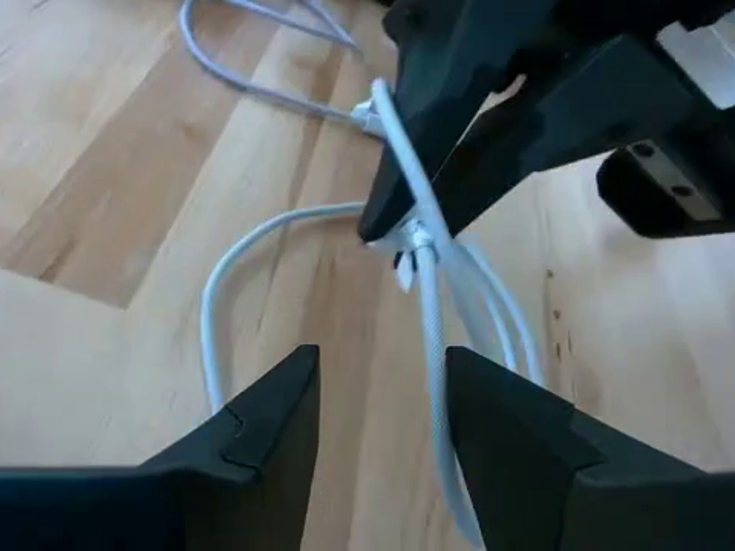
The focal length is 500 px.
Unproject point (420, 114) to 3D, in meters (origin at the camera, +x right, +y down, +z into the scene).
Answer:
(0.013, -0.040, 0.125)

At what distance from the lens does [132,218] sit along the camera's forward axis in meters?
0.181

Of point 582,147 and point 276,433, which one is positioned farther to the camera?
point 582,147

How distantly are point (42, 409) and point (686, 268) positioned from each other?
13.91 inches

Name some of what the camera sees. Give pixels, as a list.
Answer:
- cable [432,352]

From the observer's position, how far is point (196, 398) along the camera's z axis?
15.1 cm

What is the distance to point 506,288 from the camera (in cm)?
24.4

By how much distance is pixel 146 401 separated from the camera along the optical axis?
144 millimetres

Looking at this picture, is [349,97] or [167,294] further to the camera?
[349,97]

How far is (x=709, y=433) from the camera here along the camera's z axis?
23.9 centimetres

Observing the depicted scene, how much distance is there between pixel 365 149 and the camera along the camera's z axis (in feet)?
0.872

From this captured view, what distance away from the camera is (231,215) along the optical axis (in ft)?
0.660

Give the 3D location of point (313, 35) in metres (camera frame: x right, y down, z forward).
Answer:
(-0.036, -0.155, 0.319)

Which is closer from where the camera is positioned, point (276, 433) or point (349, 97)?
point (276, 433)

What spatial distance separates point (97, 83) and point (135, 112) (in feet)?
0.077

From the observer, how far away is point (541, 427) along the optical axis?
0.070 metres

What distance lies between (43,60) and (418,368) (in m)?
0.211
